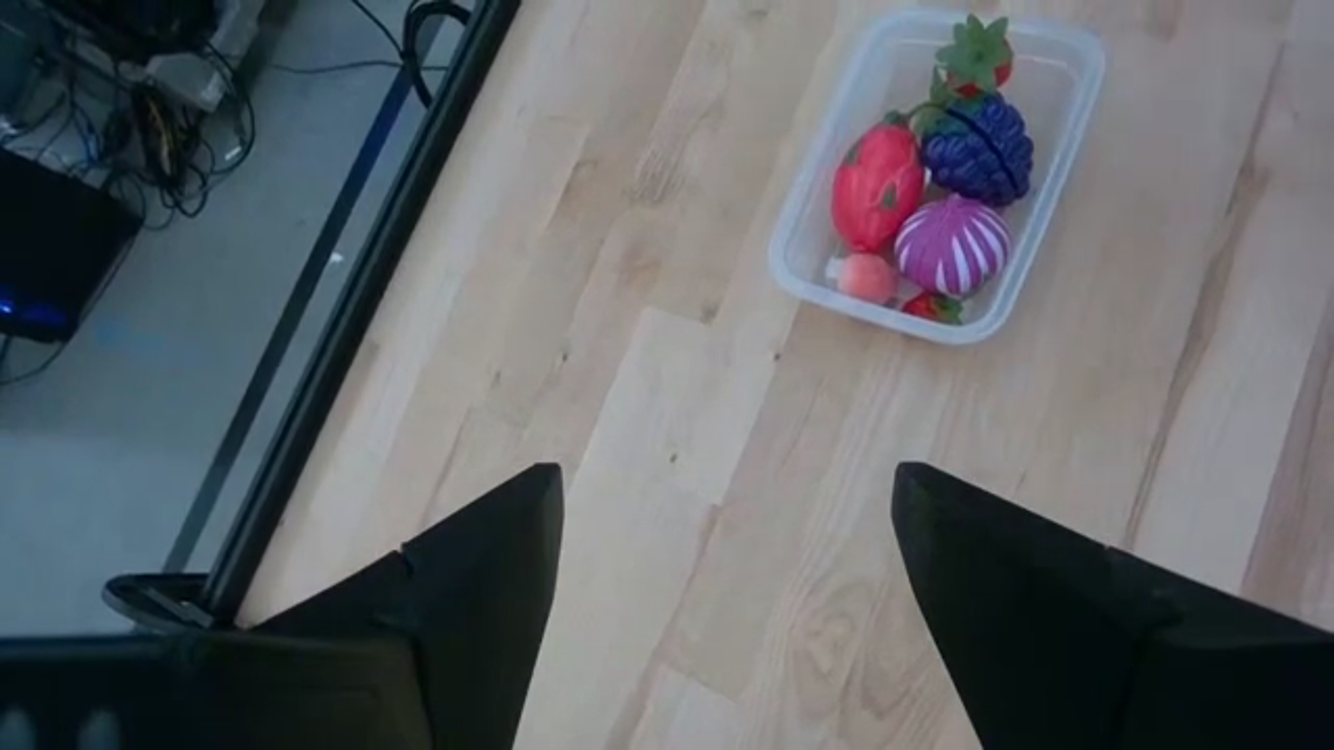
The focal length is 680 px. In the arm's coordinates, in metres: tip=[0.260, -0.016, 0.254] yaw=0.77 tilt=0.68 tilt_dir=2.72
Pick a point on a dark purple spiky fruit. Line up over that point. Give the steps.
Dark purple spiky fruit: pixel (978, 151)
Going straight down, the gripper lands at: (840, 548)
Error right in the image ~ 0.083 m
Error up in the image ~ 0.186 m
Image right, in the arm's axes = (cos(yaw), sin(yaw)) = (cos(0.77), sin(0.77)) = (0.718, 0.696)
Image up, in the arm's axes = (-sin(yaw), cos(yaw)) = (-0.696, 0.718)
Move = error right * image right + error up * image up = 0.083 * (0.718, 0.696) + 0.186 * (-0.696, 0.718) = (-0.070, 0.191) m
Target = tip + move = (0.260, -0.016) + (-0.070, 0.191) = (0.190, 0.175) m
Length of the move = sqrt((-0.070)**2 + 0.191**2) = 0.203 m
Lined up already (within 0.02 m)? 0.203 >= 0.02, so no
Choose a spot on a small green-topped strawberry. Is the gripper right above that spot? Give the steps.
Small green-topped strawberry: pixel (970, 51)
Going straight down, the gripper lands at: (840, 548)
Error right in the image ~ 0.083 m
Error up in the image ~ 0.234 m
Image right, in the arm's axes = (cos(yaw), sin(yaw)) = (cos(0.77), sin(0.77)) = (0.718, 0.696)
Image up, in the arm's axes = (-sin(yaw), cos(yaw)) = (-0.696, 0.718)
Move = error right * image right + error up * image up = 0.083 * (0.718, 0.696) + 0.234 * (-0.696, 0.718) = (-0.103, 0.226) m
Target = tip + move = (0.260, -0.016) + (-0.103, 0.226) = (0.157, 0.210) m
Length of the move = sqrt((-0.103)**2 + 0.226**2) = 0.248 m
Lined up (within 0.02 m)? 0.248 >= 0.02, so no
